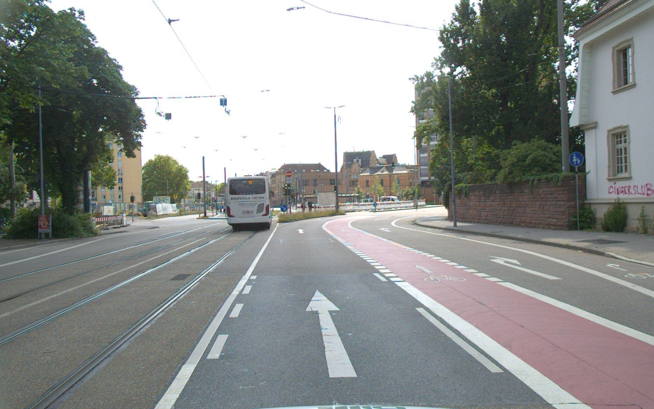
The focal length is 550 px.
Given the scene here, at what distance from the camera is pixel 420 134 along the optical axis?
191 feet

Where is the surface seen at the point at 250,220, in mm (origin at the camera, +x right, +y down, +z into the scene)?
(-4597, 928, 33279)

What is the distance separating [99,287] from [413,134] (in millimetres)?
52145

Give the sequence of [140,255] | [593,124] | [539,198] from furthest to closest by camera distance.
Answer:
[539,198] > [593,124] > [140,255]

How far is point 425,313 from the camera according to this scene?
302 inches

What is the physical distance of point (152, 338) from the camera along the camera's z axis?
653 cm

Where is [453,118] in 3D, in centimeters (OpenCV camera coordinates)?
(855, -551, 3705)

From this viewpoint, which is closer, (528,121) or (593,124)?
(593,124)

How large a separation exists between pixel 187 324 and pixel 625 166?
1989 cm

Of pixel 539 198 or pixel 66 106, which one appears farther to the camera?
pixel 66 106

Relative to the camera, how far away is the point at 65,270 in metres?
14.5

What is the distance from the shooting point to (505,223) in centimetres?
3059

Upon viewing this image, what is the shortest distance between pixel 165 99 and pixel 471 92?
21624 mm

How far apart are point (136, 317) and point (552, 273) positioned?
26.2ft

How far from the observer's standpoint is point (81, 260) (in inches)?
691

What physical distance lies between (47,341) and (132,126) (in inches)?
1145

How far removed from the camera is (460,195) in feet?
128

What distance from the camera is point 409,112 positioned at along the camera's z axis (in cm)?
5835

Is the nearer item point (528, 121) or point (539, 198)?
point (539, 198)

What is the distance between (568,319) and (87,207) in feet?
115

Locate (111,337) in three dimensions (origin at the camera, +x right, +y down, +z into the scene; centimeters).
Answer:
(-258, 152, 664)

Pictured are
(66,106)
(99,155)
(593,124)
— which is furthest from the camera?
(99,155)

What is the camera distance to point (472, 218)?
1443 inches
